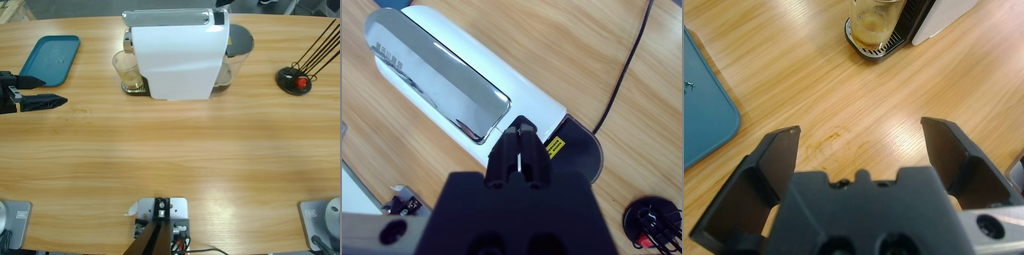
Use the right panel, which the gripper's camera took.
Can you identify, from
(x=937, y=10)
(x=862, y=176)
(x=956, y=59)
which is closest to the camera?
(x=862, y=176)

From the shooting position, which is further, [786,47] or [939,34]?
[939,34]

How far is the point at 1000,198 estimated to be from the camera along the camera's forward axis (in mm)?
63

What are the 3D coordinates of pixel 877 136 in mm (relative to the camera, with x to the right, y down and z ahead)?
(32, -2, 256)

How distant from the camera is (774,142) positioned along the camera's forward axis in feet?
0.276

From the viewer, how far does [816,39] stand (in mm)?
265

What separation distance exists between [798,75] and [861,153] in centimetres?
16.1

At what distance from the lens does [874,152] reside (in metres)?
0.252

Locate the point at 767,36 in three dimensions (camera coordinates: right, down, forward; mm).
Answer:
(-147, -166, 256)

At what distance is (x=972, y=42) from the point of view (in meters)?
0.300

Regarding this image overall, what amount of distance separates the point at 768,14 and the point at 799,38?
68 millimetres

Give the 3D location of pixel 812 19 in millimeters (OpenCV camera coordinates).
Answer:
(-77, -203, 269)

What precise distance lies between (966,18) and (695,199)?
1.833ft

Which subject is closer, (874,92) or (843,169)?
(843,169)

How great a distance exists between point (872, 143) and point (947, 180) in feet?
0.551

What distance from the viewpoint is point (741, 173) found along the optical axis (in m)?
0.067

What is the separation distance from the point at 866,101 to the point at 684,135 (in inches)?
10.90

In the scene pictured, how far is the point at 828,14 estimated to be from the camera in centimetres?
27.3

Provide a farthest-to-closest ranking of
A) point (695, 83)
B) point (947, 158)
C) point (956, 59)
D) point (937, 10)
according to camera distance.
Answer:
point (956, 59)
point (695, 83)
point (937, 10)
point (947, 158)

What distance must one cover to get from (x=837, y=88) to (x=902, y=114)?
0.117 meters

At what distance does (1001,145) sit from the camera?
27.8 cm

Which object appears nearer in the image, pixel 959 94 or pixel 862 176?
pixel 862 176

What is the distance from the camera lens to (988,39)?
1.003 feet
